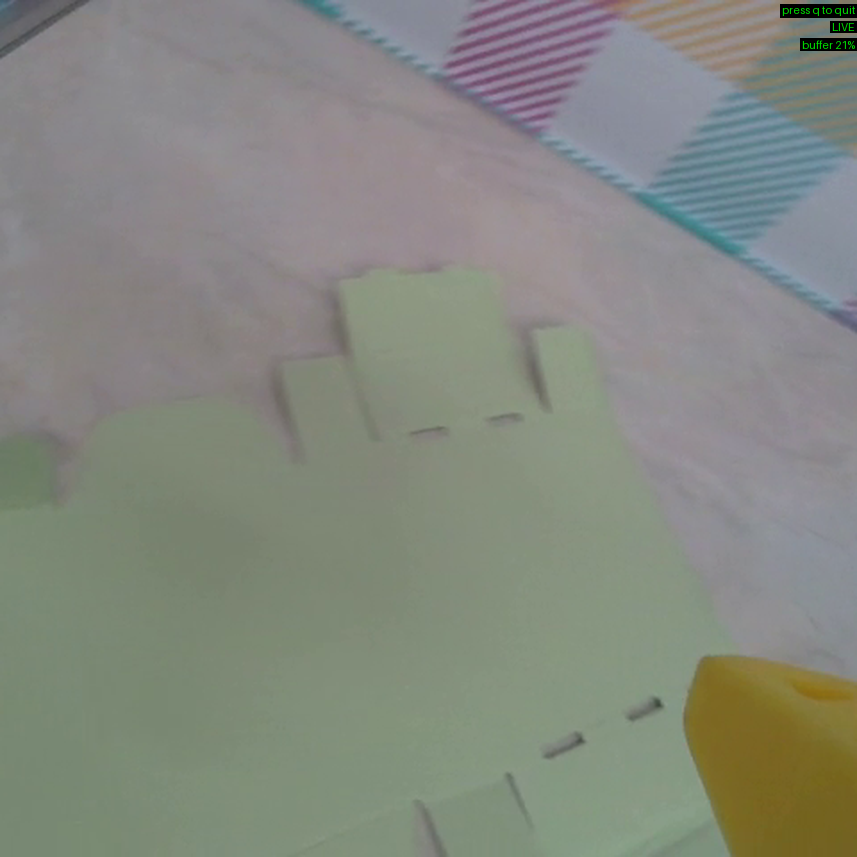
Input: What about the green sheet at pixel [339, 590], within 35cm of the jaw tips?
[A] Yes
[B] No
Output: A
